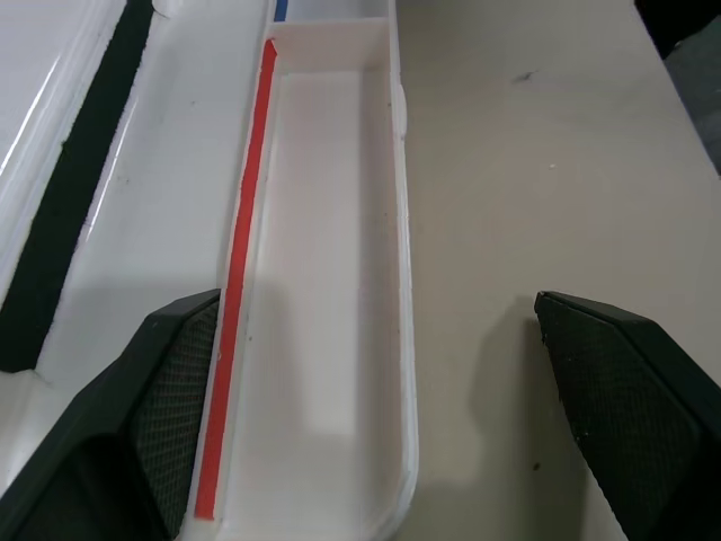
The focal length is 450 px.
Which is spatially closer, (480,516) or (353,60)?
(480,516)

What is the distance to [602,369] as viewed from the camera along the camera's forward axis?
0.077m

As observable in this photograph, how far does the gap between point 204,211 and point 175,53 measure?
0.059 metres

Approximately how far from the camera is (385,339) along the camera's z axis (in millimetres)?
97

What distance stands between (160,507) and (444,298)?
72 millimetres

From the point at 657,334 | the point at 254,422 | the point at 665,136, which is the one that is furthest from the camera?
the point at 665,136

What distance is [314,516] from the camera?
0.083m

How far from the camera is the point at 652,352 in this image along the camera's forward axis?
2.64 inches

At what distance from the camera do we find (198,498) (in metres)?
0.079

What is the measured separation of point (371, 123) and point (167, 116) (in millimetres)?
58

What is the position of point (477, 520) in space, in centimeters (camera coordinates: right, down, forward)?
(2.2, 4.7, 8.4)

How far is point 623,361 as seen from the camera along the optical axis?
0.070 m

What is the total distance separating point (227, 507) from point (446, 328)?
2.33 inches

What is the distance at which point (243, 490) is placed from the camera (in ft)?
0.281

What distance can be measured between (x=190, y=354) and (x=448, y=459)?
55mm

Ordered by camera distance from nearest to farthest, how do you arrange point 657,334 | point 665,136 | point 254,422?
point 657,334
point 254,422
point 665,136

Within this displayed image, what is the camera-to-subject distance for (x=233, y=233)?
105mm

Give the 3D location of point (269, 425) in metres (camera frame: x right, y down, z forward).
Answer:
(-0.019, 0.031, 0.091)

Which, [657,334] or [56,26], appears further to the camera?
[56,26]

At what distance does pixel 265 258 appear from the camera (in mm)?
108

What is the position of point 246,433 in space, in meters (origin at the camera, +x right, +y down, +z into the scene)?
(-0.024, 0.033, 0.091)

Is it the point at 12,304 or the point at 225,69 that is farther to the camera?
the point at 225,69

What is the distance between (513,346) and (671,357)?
0.036 meters
